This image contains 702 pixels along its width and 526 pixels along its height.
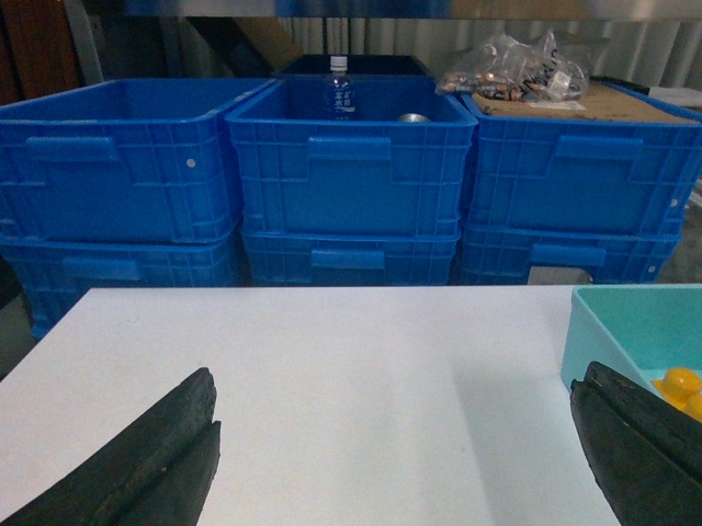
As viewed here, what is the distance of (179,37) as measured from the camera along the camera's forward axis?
3.718 ft

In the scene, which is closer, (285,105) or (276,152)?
(276,152)

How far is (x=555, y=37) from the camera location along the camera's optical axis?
2.565ft

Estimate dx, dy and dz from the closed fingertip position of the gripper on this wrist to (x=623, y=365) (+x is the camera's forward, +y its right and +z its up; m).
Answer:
(0.233, 0.189, -0.046)

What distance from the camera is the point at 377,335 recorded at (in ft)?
1.68

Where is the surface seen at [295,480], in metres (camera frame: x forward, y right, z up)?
(0.352, -0.052, -0.164)

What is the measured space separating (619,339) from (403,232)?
0.966 feet

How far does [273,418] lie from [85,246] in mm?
375

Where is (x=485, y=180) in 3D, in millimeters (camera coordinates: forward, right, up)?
(619, 173, 132)

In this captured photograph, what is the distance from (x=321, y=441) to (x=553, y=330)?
0.30m

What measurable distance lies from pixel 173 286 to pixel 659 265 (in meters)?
0.71

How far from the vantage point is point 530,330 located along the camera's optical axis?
1.712 ft

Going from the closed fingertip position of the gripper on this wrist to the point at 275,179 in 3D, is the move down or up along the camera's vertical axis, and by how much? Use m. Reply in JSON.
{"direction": "up", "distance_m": 0.148}

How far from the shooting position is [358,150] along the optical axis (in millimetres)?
541

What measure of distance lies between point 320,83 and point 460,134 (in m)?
0.43

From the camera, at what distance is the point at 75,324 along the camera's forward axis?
0.53 meters

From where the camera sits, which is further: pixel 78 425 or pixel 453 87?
pixel 453 87

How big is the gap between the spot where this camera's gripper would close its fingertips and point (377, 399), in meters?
0.34

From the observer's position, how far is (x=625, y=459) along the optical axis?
8.2 cm

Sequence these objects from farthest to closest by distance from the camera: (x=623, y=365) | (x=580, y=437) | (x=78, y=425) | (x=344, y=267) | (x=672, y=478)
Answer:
(x=344, y=267), (x=78, y=425), (x=623, y=365), (x=580, y=437), (x=672, y=478)

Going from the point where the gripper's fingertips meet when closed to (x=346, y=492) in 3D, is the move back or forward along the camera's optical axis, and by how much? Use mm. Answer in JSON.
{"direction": "forward", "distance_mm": 242}

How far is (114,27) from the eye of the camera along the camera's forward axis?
3.078ft

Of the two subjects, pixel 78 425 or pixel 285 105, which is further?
pixel 285 105

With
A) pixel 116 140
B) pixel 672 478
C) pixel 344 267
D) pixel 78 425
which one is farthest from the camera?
pixel 344 267

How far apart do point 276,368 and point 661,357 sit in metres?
0.40

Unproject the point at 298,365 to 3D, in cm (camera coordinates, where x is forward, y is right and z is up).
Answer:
(47.0, -6.6, -9.7)

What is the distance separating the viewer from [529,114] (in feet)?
2.15
